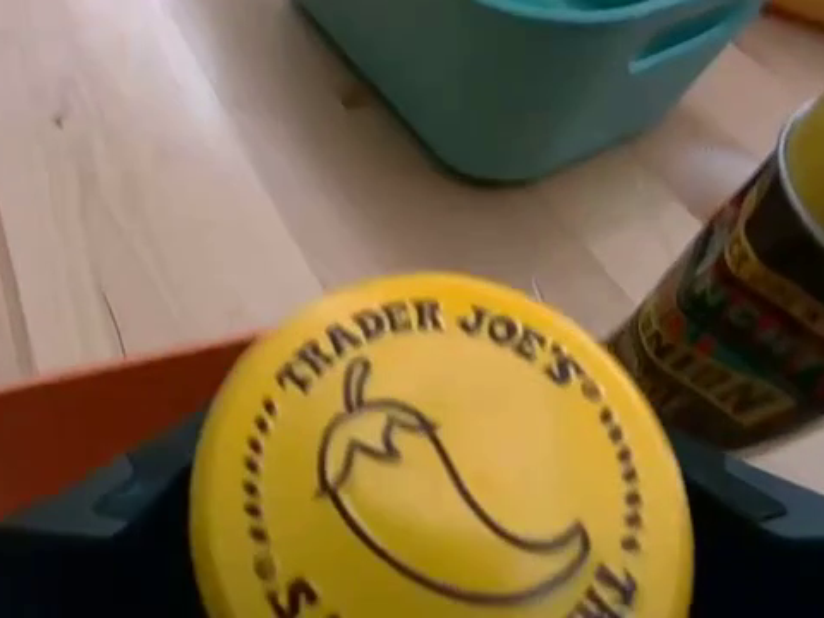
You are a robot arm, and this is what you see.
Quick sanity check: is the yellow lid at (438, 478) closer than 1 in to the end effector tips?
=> no
